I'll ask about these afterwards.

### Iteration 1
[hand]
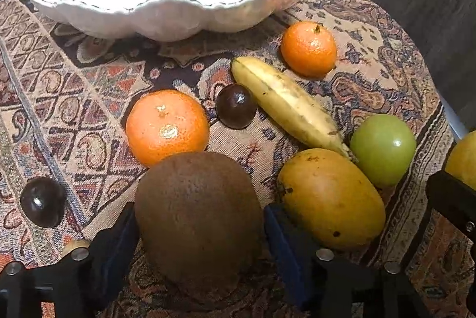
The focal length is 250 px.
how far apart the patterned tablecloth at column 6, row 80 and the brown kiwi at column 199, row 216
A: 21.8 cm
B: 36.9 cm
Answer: A

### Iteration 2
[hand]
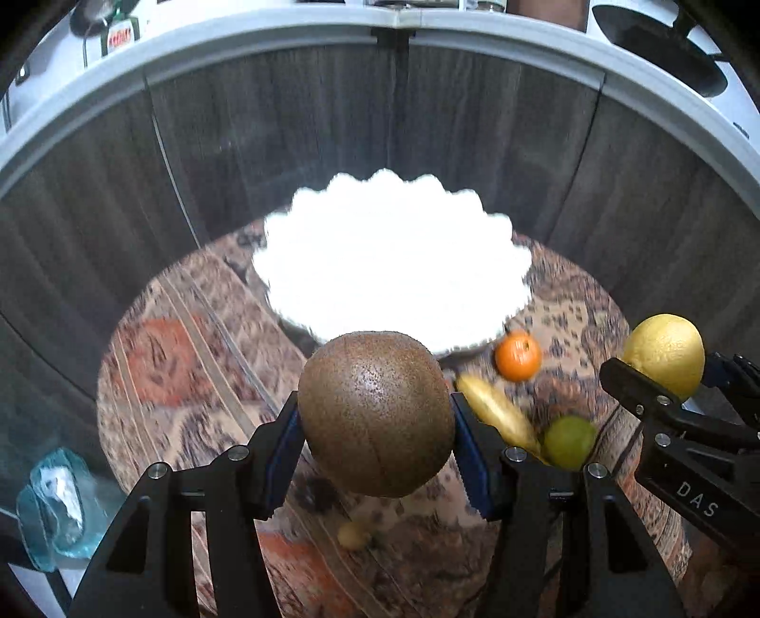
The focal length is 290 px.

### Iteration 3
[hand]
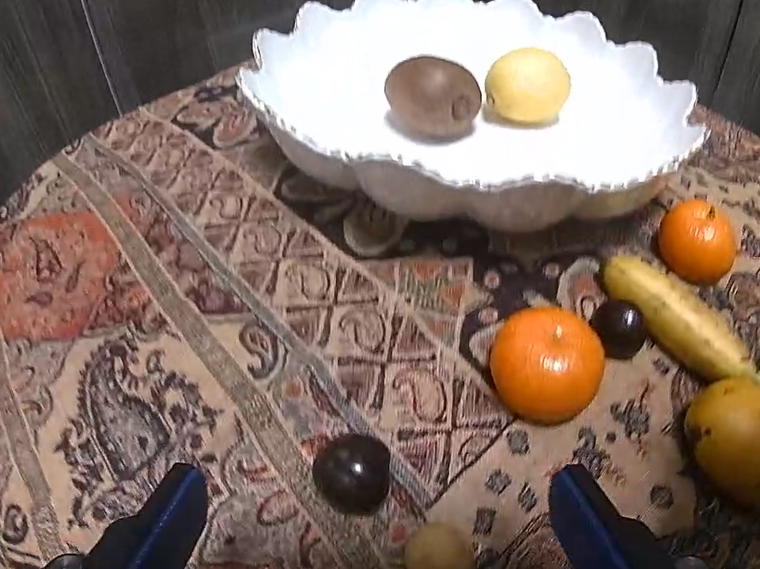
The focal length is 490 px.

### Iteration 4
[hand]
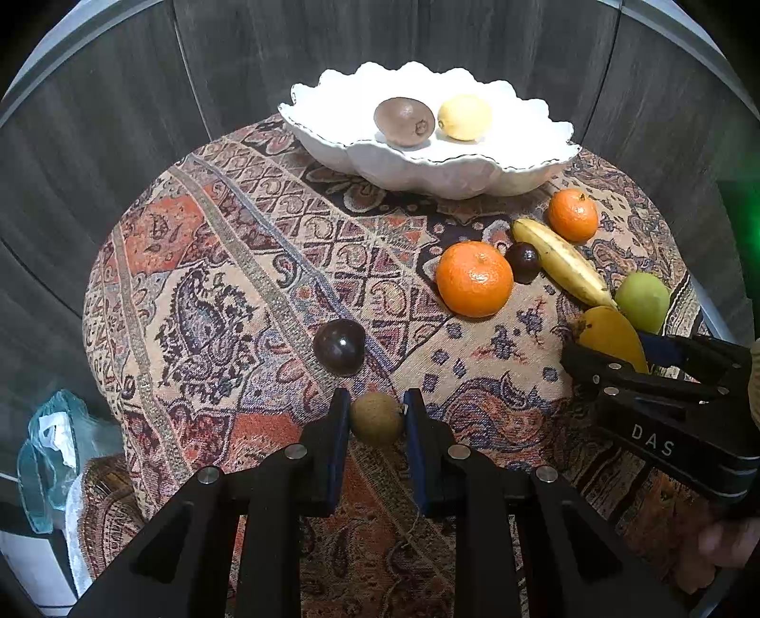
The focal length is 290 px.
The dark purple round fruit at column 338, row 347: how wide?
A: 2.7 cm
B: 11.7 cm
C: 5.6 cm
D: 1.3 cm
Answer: A
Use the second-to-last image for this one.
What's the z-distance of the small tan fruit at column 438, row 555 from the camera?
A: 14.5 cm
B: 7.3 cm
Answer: A
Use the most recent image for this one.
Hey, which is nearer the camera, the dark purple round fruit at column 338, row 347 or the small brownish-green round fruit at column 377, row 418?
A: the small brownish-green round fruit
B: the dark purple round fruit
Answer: A
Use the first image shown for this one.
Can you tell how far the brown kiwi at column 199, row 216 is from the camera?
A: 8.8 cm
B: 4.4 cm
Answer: A
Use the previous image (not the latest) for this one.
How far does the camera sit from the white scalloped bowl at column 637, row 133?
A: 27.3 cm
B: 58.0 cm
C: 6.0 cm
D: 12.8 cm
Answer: A
